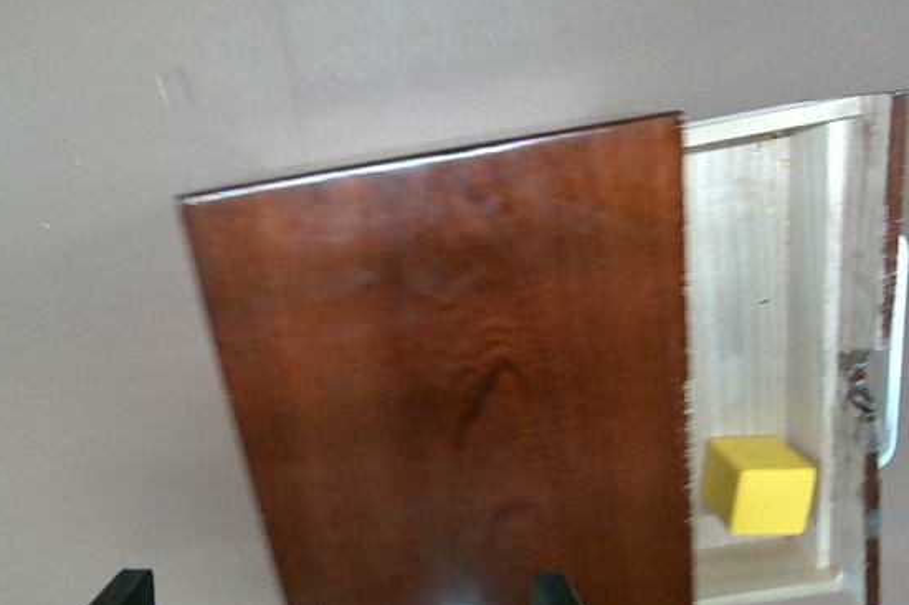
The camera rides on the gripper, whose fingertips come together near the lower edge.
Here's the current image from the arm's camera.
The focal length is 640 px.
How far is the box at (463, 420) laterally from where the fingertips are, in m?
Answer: 0.054 to the right
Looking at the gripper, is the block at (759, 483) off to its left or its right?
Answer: right
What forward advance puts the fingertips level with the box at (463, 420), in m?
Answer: 0.195
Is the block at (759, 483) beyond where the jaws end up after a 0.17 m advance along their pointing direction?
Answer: Yes
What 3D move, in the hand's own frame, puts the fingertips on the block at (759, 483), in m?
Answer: 0.272 to the right, then 0.060 down, then 0.278 forward
